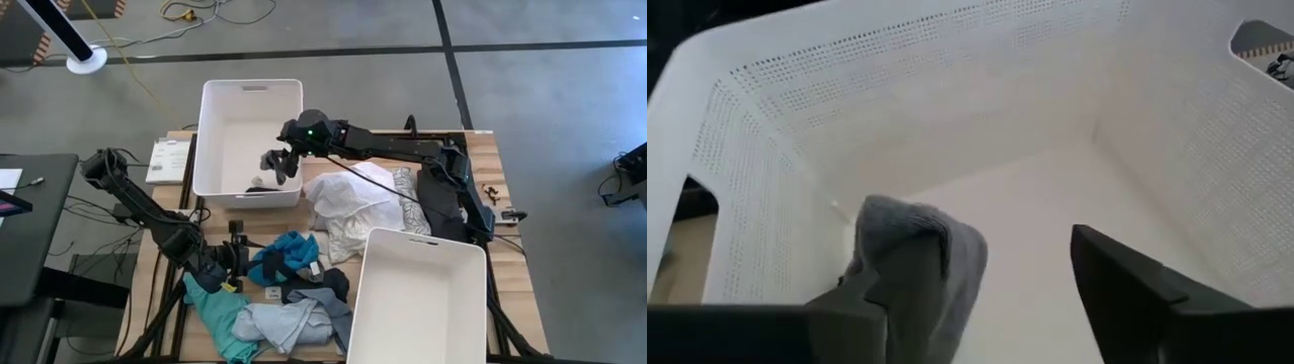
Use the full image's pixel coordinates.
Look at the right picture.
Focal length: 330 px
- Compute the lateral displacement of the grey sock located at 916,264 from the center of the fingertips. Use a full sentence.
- The off-center distance of the grey sock located at 916,264 from the gripper centerline is 2.4 centimeters left.
